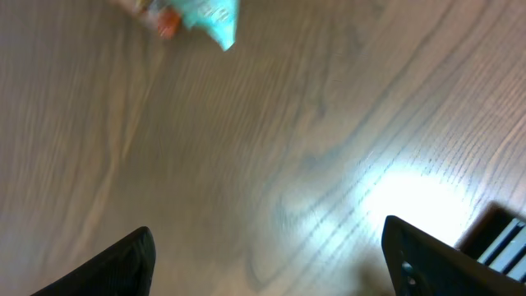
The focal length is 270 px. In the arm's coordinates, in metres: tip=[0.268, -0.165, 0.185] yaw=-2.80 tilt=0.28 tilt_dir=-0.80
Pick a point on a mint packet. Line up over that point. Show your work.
Mint packet: pixel (210, 15)
Spot straight below the gripper: (283, 147)
Gap right in the picture ≈ -0.065 m
Gap up in the picture ≈ 0.125 m
Picture right, in the arm's axes = (cos(yaw), sin(yaw)) = (cos(-2.80), sin(-2.80)) = (-0.942, -0.335)
Picture up, in the arm's axes = (-sin(yaw), cos(yaw)) = (0.335, -0.942)
Move = gap right × picture right + gap up × picture up = -0.065 × (-0.942, -0.335) + 0.125 × (0.335, -0.942) = (0.103, -0.096) m
Target = tip + move = (0.268, -0.165) + (0.103, -0.096) = (0.371, -0.261) m
Distance to move = √(0.103² + (-0.096)²) = 0.141 m
Lined up before the move (within 0.02 m)? 0.141 ≥ 0.02, so no
